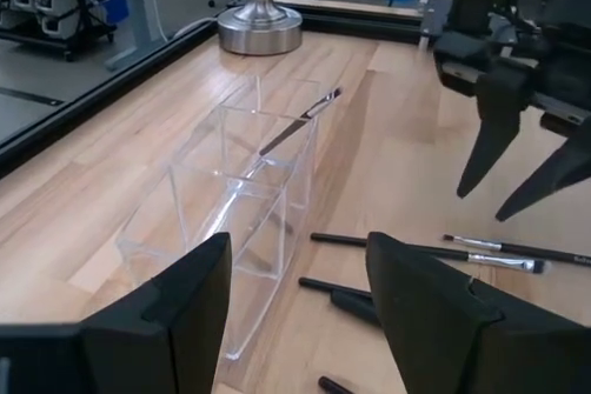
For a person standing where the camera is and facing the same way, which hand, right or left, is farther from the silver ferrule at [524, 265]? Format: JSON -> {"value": "left"}
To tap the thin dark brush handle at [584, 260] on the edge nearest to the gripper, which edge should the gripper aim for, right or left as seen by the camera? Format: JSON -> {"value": "left"}
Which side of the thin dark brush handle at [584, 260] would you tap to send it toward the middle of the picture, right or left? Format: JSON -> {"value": "right"}
